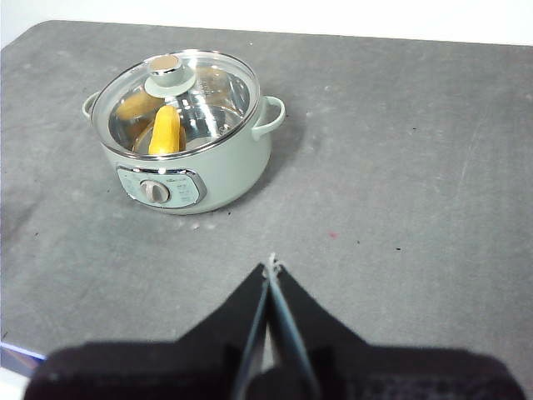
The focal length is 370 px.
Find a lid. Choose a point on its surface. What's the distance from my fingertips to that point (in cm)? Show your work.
Where the fingertips would meet: pixel (276, 289), depth ≈ 12.3 cm
Lid: pixel (209, 95), depth ≈ 59.5 cm
Ahead = object depth - fingertip depth = 59.5 - 12.3 = 47.2 cm
Right of the fingertips ≈ -10.2 cm
Down from the fingertips ≈ -19.3 cm
Distance = √(ahead² + right² + down²) = √(47.2² + (-10.2)² + (-19.3)²) = 52.0 cm
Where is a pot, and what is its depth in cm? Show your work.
Pixel: (225, 176)
Edges: (155, 56), (233, 201)
Size in the image = √((233 - 155)² + (201 - 56)²) = 165 px
Physical size ≈ 22.2 cm
Depth = focal length · physical size / size in the image = 370 · 22.2 / 165 = 49.8 cm
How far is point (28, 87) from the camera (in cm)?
82.6
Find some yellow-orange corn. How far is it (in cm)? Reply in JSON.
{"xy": [166, 131], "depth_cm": 56.3}
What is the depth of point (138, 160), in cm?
47.4
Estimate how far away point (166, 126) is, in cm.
56.4
